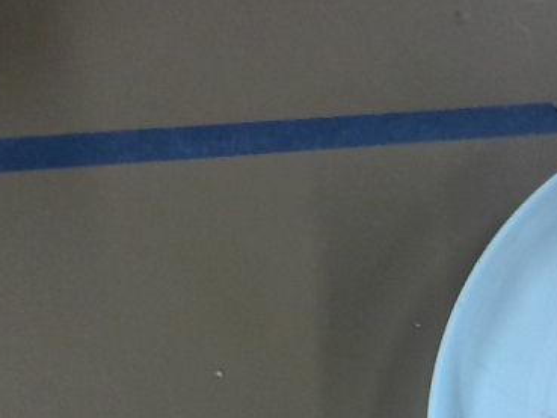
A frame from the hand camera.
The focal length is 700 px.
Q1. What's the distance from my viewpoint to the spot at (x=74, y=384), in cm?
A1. 19.8cm

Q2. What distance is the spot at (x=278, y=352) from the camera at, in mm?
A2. 201mm

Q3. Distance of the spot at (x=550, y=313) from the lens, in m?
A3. 0.199m

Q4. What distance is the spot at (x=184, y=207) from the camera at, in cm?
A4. 20.3cm

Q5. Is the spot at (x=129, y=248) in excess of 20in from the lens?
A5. no

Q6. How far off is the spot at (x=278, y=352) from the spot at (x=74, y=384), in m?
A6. 0.058m

